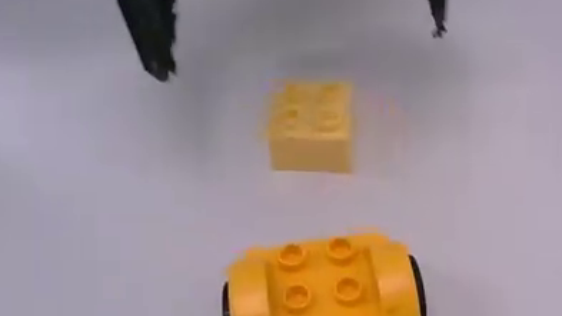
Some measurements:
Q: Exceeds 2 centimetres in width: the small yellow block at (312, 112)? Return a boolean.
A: true
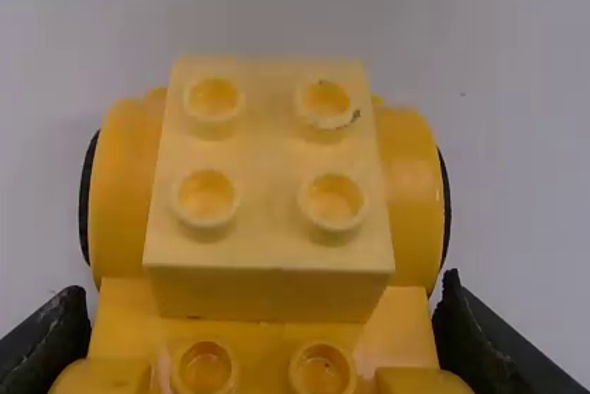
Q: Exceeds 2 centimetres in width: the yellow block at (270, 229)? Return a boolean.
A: true
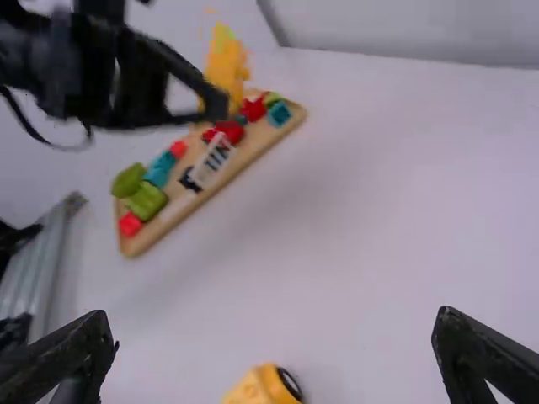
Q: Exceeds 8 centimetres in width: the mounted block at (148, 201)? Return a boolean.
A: false
